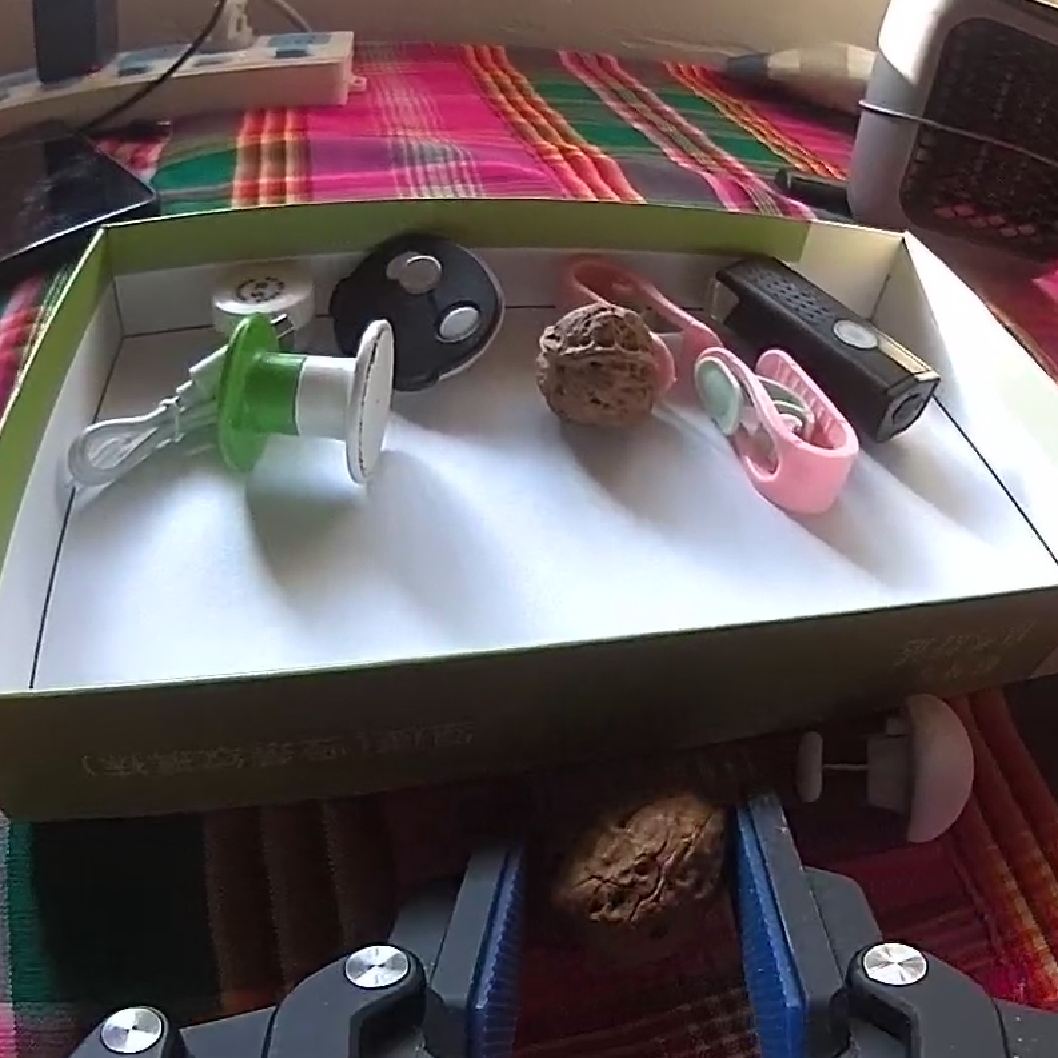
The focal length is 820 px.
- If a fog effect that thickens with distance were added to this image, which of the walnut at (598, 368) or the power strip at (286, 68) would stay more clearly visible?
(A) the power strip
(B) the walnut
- (B)
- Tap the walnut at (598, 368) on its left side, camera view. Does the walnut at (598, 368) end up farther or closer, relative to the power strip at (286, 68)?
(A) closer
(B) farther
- (B)
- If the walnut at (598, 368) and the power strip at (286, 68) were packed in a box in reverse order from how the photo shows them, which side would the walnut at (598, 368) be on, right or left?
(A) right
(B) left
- (B)
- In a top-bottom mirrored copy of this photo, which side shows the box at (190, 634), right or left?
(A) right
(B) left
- (B)
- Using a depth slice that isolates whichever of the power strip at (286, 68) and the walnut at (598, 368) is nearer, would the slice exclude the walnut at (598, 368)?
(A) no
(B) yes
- (A)
